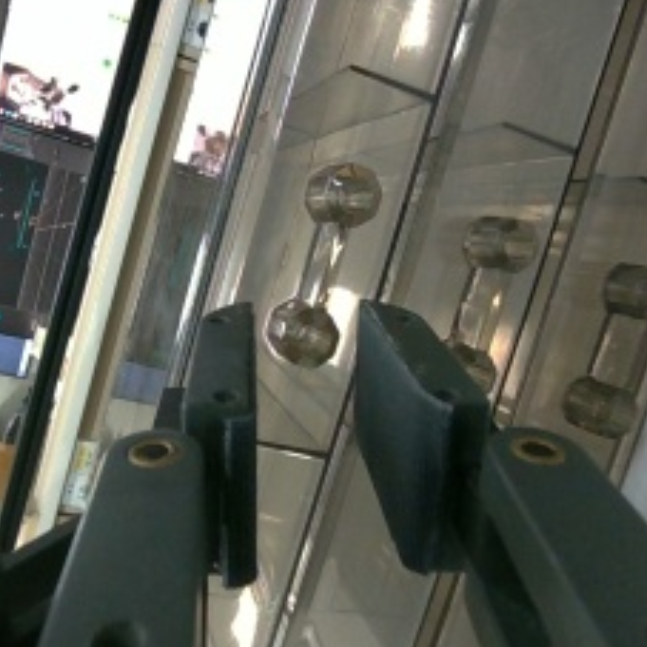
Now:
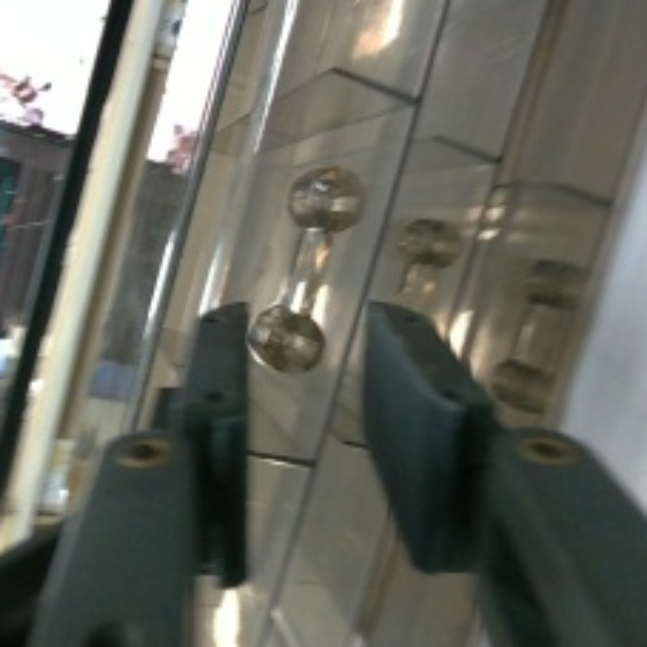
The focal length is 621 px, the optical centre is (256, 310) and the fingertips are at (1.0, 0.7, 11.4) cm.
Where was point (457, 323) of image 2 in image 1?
[526, 334]
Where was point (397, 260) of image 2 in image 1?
[460, 264]
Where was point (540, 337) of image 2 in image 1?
[621, 352]
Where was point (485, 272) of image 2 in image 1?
[560, 277]
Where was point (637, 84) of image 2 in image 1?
out of view
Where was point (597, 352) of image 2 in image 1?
out of view
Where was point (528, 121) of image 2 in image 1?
[612, 105]
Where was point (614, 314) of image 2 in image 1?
out of view
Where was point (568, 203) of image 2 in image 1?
out of view
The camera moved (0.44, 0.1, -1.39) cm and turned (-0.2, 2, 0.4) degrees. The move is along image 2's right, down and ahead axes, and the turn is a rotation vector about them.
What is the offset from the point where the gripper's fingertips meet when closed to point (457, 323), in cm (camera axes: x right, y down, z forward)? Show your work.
Match in image 1: (526, 334)
Lens distortion: small
Without the rotation = (526, 334) rotated by (0.2, -2, -0.4) degrees = (501, 330)
Shift in x = 501 - 457 = 44 px
Pixels from centre = 501 - 256 = 245 px
Depth = (focal length * move right - pixels from centre * move ahead) / shift = (621 * 0.44 - 245 * (-1.39)) / 44 = (273.24 - (-340.55)) / 44 = 613.79 / 44 = 13.9 cm
Right of the camera = (x - centre x) * depth / focal length = (457 - 256) * 13.9 / 621 = 4.5 cm
Down from the camera = (y - centre y) * depth / focal length = (323 - 310) * 13.9 / 621 = 0.3 cm
From the fingertips = (right, down, depth) - fingertips = (4.5, 0.3, 13.9) - (1.0, 0.7, 11.4) = (3.5, -0.4, 2.5) cm
Between the fingers? no
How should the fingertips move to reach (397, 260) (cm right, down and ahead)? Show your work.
Match in image 1: (460, 264)
Lens distortion: small
Without the rotation = (460, 264) rotated by (0.2, -2, -0.4) degrees = (436, 261)
Shift in x = 436 - 397 = 39 px
Pixels from centre = 436 - 256 = 180 px
Depth = (focal length * move right - pixels from centre * move ahead) / shift = (621 * 0.44 - 180 * (-1.39)) / 39 = (273.24 - (-250.2)) / 39 = 523.44 / 39 = 13.4 cm
Right of the camera = (x - centre x) * depth / focal length = (397 - 256) * 13.4 / 621 = 3.0 cm
Down from the camera = (y - centre y) * depth / focal length = (260 - 310) * 13.4 / 621 = -1.1 cm
From the fingertips = (right, down, depth) - fingertips = (3.0, -1.1, 13.4) - (1.0, 0.7, 11.4) = (2.0, -1.8, 2.0) cm
Between the fingers? no
